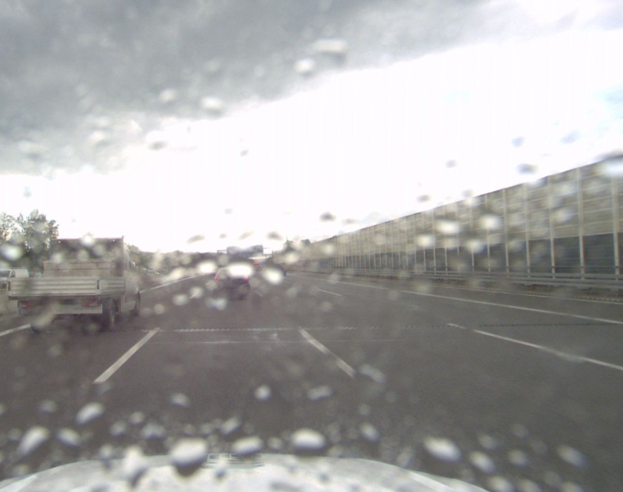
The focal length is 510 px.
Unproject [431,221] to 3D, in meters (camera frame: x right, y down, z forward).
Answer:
(8.69, -1.83, 41.69)

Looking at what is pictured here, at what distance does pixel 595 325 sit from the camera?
42.0ft

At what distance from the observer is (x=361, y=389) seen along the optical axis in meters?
6.36

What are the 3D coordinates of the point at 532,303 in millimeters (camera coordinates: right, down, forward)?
(7124, 1941, 18845)

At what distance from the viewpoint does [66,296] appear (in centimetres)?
860

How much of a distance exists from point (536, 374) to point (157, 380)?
501 centimetres

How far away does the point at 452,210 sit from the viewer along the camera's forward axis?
125ft

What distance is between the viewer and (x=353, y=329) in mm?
11962

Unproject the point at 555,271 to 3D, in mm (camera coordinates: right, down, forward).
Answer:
(10463, 1204, 25217)

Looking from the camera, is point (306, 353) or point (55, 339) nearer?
point (306, 353)

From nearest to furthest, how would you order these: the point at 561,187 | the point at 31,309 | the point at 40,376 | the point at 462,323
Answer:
the point at 40,376 < the point at 31,309 < the point at 462,323 < the point at 561,187

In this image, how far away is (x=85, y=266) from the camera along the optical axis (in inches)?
415

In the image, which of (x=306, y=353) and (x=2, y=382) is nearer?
(x=2, y=382)

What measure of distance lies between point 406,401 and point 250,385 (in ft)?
6.14

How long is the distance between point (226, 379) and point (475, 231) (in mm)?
30552

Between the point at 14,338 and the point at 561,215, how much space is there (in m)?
24.8

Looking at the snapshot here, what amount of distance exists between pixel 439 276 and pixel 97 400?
3327 centimetres

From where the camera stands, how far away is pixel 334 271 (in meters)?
74.1

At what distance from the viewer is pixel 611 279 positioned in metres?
21.6

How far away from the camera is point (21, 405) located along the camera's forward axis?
5.15 meters

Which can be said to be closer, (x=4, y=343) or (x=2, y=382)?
(x=2, y=382)

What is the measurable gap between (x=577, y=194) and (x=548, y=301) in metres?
8.17

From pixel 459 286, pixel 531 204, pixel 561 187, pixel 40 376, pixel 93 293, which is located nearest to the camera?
pixel 40 376
